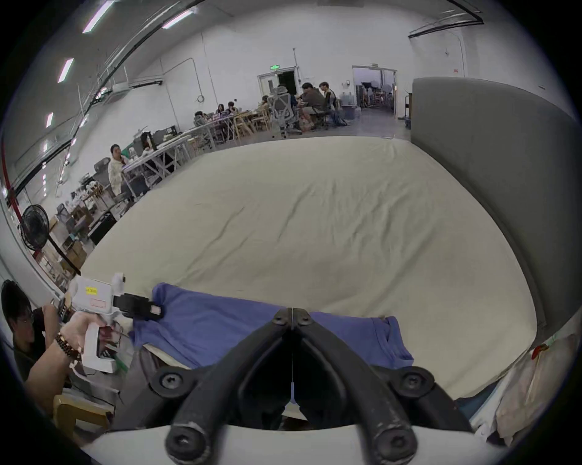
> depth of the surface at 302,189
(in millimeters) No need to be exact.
626
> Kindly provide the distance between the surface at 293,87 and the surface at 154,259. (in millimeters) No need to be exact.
7174
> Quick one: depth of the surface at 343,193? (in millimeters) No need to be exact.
567
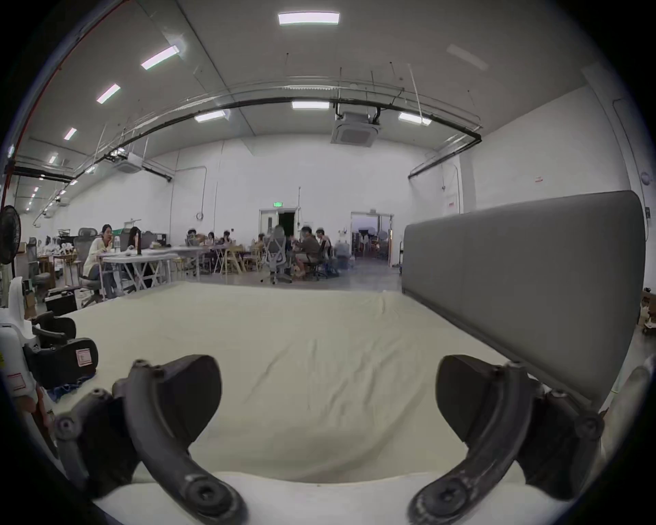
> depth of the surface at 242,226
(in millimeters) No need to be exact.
6996
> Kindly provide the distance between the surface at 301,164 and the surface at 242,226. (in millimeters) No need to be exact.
3326
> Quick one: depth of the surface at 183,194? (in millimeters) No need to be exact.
6632
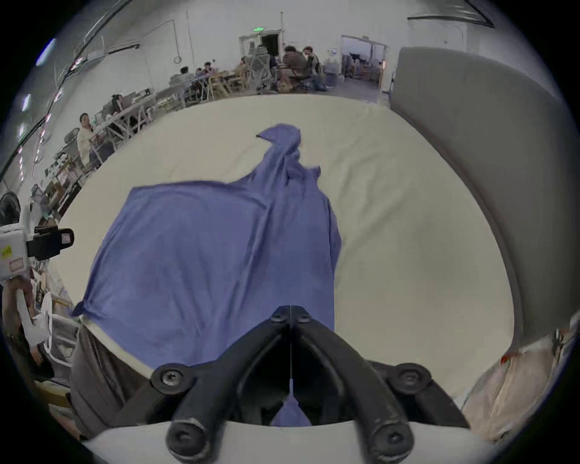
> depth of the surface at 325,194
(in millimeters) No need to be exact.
328
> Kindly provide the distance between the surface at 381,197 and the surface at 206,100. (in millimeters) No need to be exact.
5442
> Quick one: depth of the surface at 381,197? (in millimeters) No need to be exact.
327
